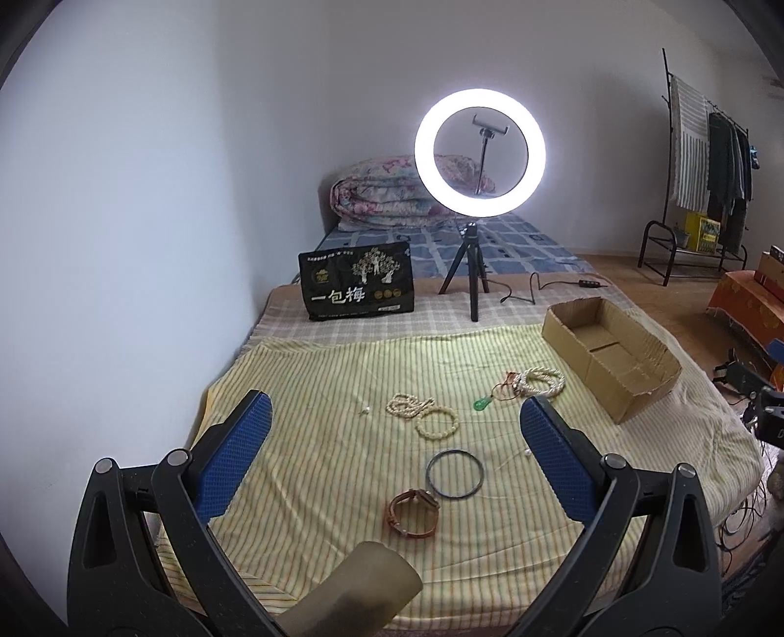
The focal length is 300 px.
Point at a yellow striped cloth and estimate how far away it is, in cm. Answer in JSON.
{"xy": [319, 392], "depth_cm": 44.5}
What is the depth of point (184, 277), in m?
0.39
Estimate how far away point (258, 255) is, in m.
0.67
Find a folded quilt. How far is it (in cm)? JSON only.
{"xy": [386, 195], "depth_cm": 125.8}
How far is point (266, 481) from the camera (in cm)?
30.9
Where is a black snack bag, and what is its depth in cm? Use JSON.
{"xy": [357, 287], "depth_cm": 62.7}
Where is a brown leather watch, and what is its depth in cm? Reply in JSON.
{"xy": [413, 512], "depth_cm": 28.1}
